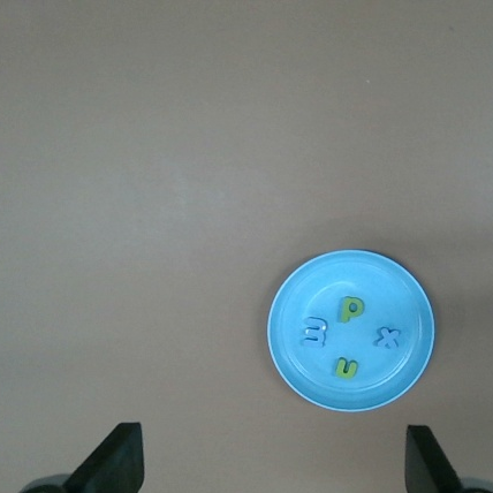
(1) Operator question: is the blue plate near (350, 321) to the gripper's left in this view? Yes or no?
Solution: No.
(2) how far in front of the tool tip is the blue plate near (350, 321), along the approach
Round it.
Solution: 0.39 m.
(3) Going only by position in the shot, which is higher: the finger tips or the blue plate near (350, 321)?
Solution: The blue plate near (350, 321).
